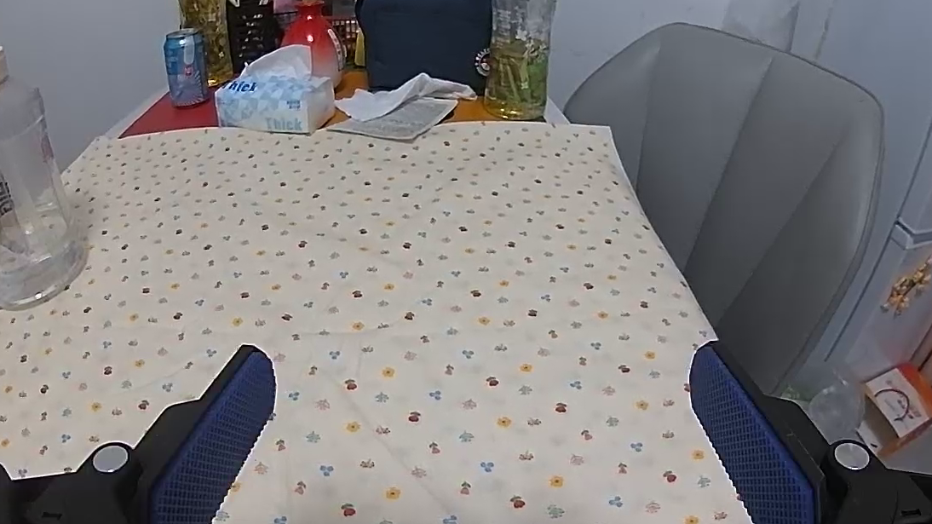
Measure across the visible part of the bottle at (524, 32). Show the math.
Real size ≈ 7.6 cm
Edge pixels: (493, 30), (550, 34)
Apparent size = √((550 - 493)² + (34 - 30)²) = 57 px
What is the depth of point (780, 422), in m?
0.07
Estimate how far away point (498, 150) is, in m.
0.61
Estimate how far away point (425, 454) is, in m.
0.27
